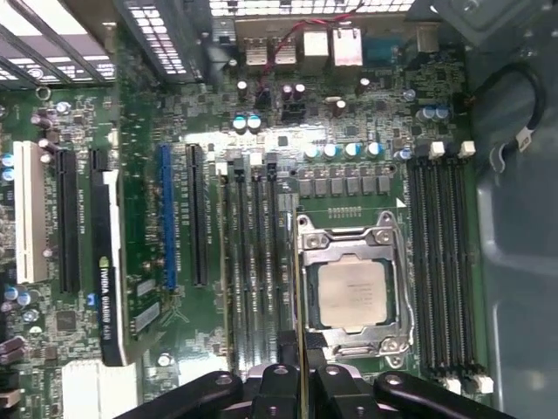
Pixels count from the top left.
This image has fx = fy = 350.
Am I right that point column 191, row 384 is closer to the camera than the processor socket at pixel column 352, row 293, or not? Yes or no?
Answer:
yes
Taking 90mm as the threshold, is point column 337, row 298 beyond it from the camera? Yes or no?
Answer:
yes
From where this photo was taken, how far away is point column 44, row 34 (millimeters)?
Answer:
167mm
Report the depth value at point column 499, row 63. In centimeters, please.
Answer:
20.0cm
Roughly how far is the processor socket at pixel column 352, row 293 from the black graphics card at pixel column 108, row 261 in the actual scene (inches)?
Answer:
5.6in
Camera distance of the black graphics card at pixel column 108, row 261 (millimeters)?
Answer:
153mm
